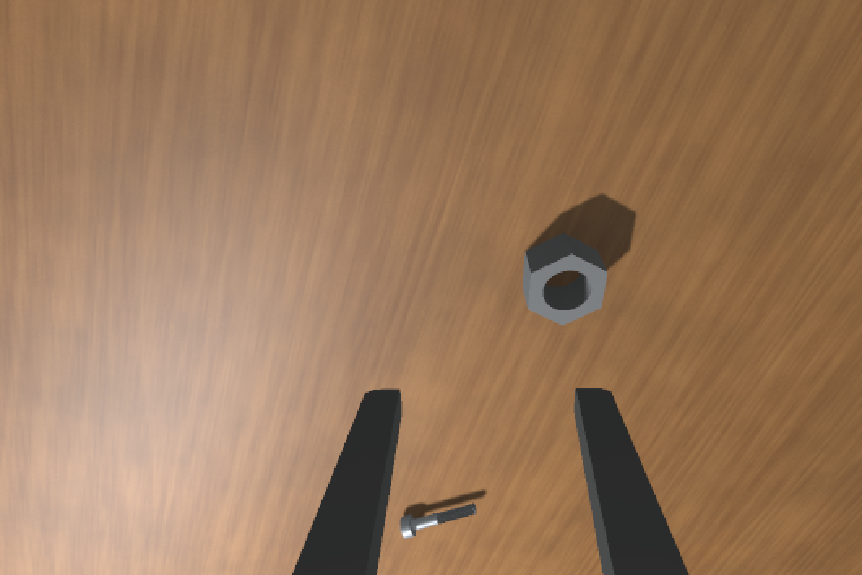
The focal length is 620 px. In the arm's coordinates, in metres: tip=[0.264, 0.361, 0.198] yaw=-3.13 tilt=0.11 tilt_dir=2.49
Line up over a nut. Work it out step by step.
Nut: pixel (568, 294)
Where the gripper would land: (455, 132)
Error right in the image ≈ 0.047 m
Error up in the image ≈ -0.076 m
Image right, in the arm's axes = (cos(yaw), sin(yaw)) = (cos(-3.13), sin(-3.13)) = (-1.000, -0.012)
Image up, in the arm's axes = (-sin(yaw), cos(yaw)) = (0.012, -1.000)
Move = error right × image right + error up × image up = 0.047 × (-1.000, -0.012) + (-0.076) × (0.012, -1.000) = (-0.048, 0.075) m
New position = tip + move = (0.264, 0.361) + (-0.048, 0.075) = (0.216, 0.436) m
Distance to move = √((-0.048)² + 0.075²) = 0.089 m
Lined up to begin with (within 0.02 m)? 0.089 ≥ 0.02, so no
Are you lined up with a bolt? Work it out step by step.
Bolt: pixel (434, 518)
Where the gripper would land: (455, 132)
Error right in the image ≈ -0.019 m
Error up in the image ≈ -0.226 m
Image right, in the arm's axes = (cos(yaw), sin(yaw)) = (cos(-3.13), sin(-3.13)) = (-1.000, -0.012)
Image up, in the arm's axes = (-sin(yaw), cos(yaw)) = (0.012, -1.000)
Move = error right × image right + error up × image up = -0.019 × (-1.000, -0.012) + (-0.226) × (0.012, -1.000) = (0.016, 0.226) m
New position = tip + move = (0.264, 0.361) + (0.016, 0.226) = (0.280, 0.587) m
Distance to move = √(0.016² + 0.226²) = 0.227 m
Lined up (within 0.02 m)? 0.227 ≥ 0.02, so no
